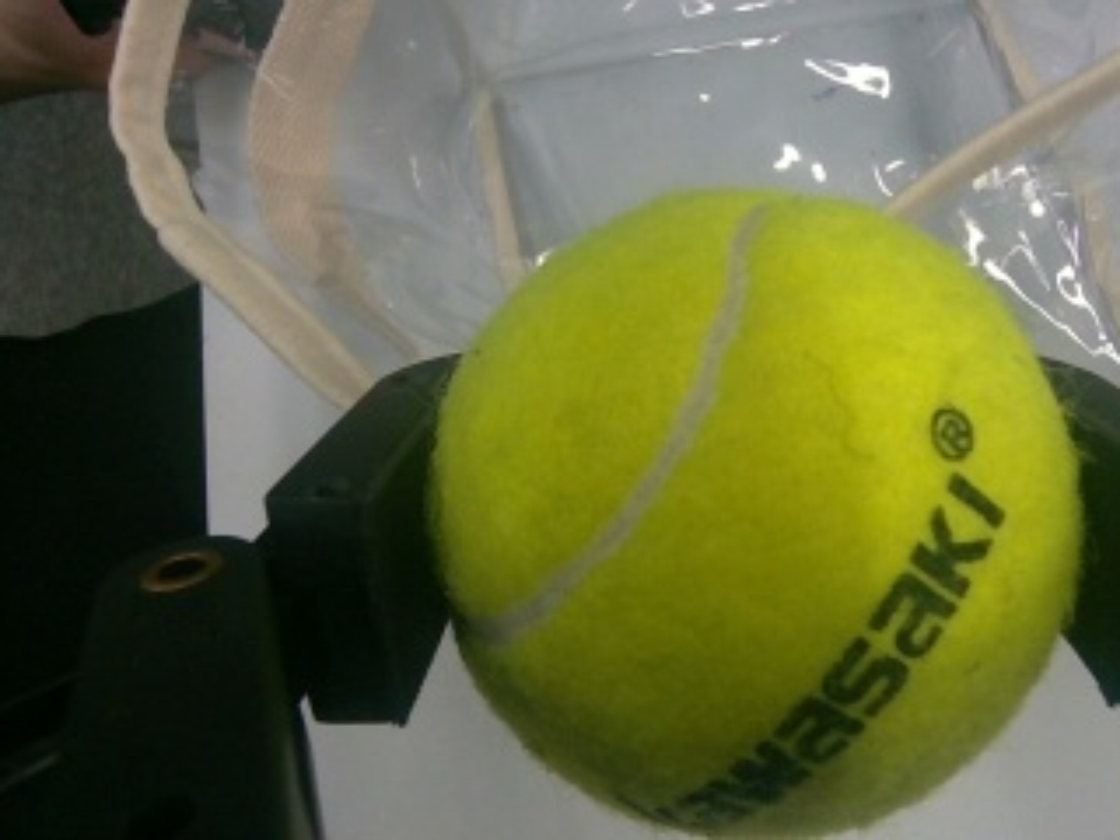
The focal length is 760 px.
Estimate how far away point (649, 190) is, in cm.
33.7
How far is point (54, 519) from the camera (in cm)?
37.3
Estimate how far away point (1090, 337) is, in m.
0.31
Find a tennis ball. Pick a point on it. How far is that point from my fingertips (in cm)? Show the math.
Where the fingertips would meet: at (738, 464), depth ~ 11.2 cm
Tennis ball: at (757, 509), depth ~ 6.2 cm
Ahead = object depth - fingertip depth = 6.2 - 11.2 = -5.0 cm
Right of the fingertips ~ -0.2 cm
Down from the fingertips ~ 0.1 cm
Straight-line distance = sqrt(ahead**2 + right**2 + down**2) = sqrt((-5.0)**2 + (-0.2)**2 + 0.1**2) = 5.0 cm
